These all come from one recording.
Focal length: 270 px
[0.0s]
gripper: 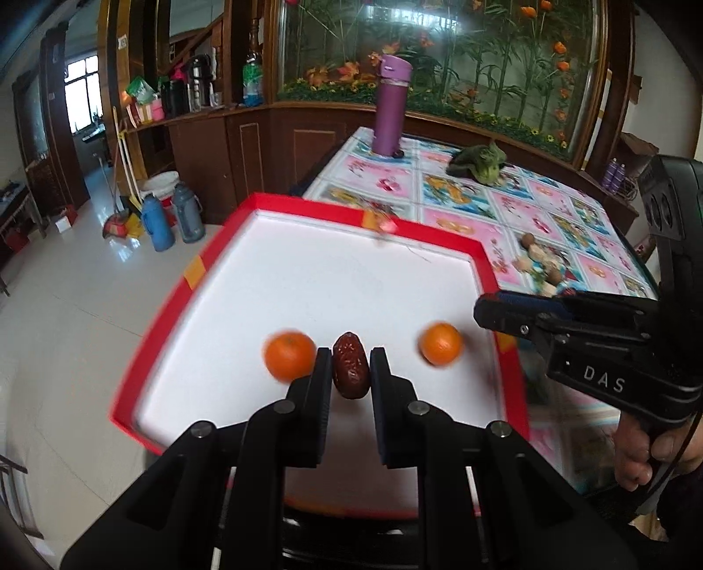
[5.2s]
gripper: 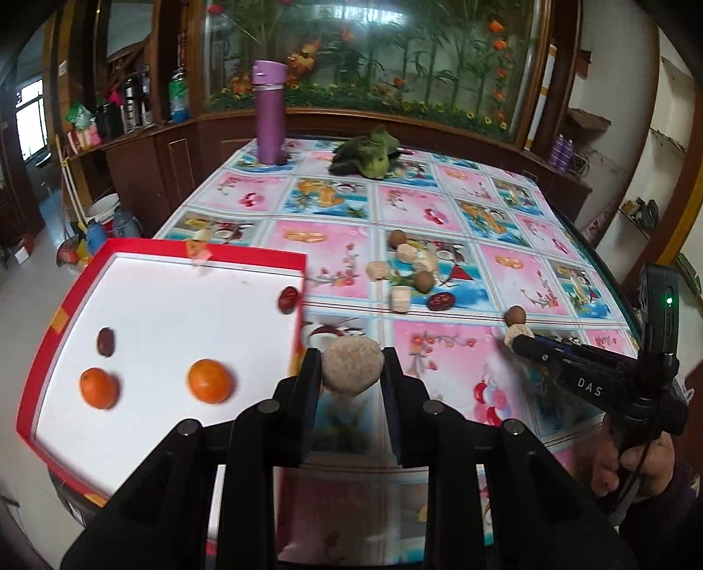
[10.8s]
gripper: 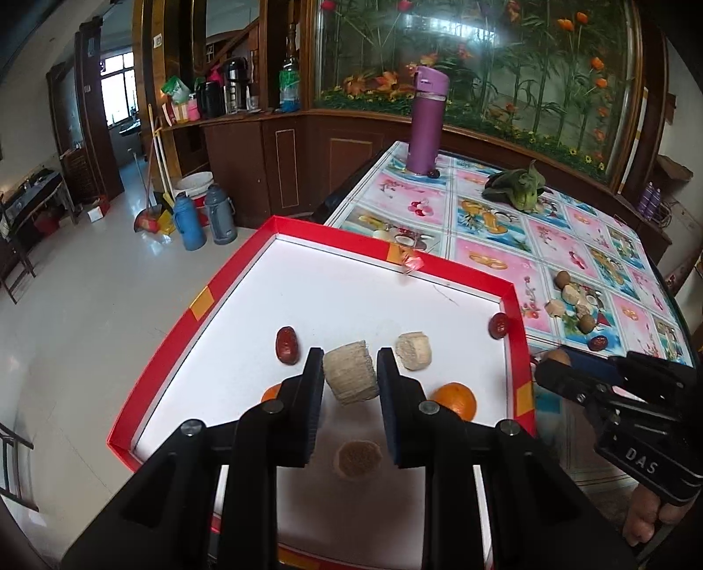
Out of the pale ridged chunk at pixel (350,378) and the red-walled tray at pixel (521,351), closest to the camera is the pale ridged chunk.
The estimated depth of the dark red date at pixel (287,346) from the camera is 18.0 centimetres.
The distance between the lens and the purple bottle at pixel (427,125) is 42.4 centimetres.
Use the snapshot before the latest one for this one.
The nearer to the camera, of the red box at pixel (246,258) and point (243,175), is the red box at pixel (246,258).
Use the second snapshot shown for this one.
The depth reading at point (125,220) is 109.6 centimetres.
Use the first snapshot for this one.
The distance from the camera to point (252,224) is 27.5 centimetres.
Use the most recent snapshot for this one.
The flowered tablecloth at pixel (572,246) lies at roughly 35.7 centimetres from the camera.
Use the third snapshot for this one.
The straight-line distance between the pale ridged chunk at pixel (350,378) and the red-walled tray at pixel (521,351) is 16.4 centimetres.
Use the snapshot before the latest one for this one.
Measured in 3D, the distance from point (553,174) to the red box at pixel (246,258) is 161.8 centimetres.
